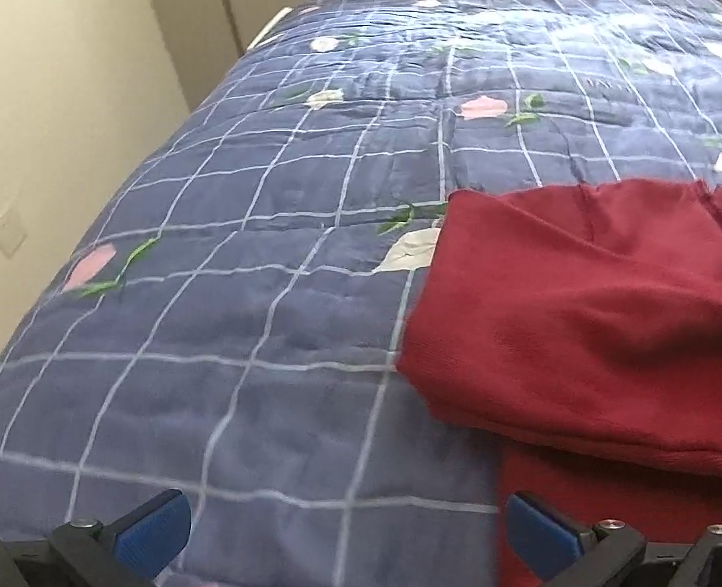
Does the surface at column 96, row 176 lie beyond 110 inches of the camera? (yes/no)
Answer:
no
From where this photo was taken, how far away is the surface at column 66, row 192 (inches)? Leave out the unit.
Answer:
46.6
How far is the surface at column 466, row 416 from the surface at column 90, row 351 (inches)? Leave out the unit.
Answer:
8.5
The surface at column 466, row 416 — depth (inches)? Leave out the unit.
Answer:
7.2
